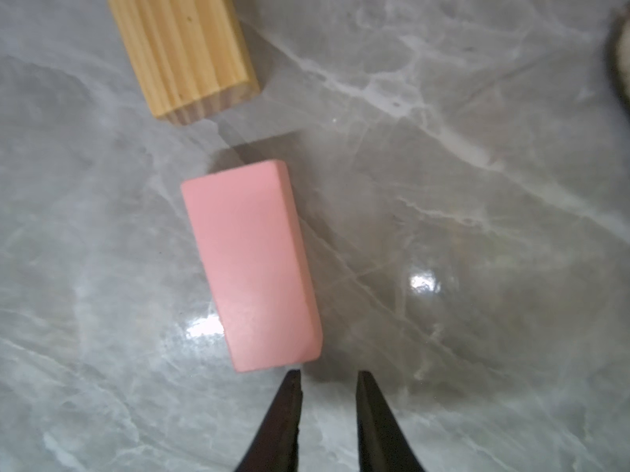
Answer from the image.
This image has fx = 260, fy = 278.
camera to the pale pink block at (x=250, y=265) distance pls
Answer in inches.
3.2 in
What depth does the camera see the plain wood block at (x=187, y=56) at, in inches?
2.9 in
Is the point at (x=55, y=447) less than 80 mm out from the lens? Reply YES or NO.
NO
